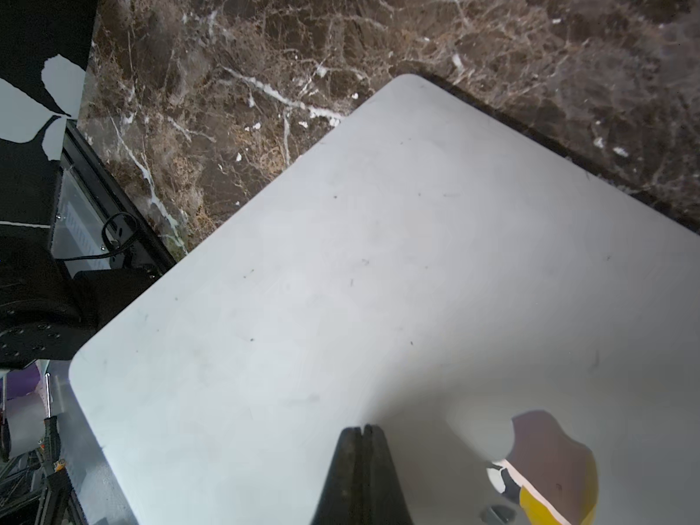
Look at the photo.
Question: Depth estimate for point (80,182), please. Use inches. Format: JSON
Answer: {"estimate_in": 16.5}

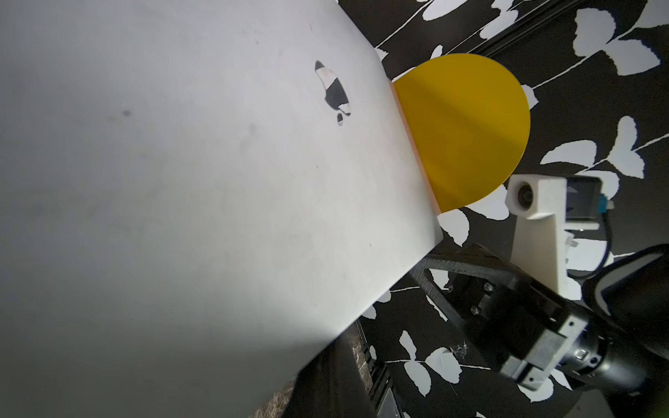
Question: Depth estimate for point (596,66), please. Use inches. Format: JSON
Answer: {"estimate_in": 19.1}

